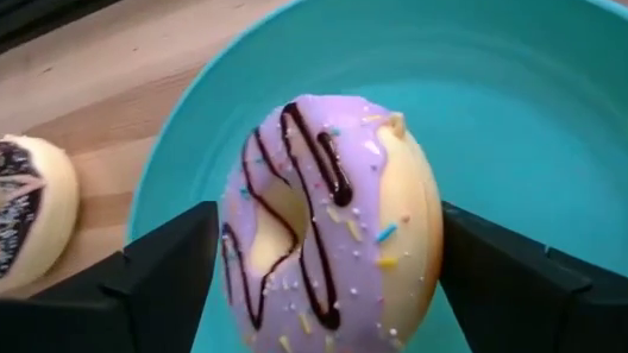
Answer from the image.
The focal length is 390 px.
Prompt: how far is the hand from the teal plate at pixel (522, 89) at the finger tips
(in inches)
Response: Around 3.0 inches to the teal plate at pixel (522, 89).

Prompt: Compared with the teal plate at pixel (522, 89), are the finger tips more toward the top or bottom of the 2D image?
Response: The finger tips are nearer the bottom of the 2D image than the teal plate at pixel (522, 89).

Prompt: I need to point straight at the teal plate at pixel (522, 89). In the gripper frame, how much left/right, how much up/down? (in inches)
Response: To center the teal plate at pixel (522, 89) on the tool axis, the gripper moves 2.6 inches right and 1.2 inches up.

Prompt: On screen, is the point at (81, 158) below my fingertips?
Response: No.

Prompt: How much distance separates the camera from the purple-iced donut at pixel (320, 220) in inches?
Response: The depth is 3.3 inches.

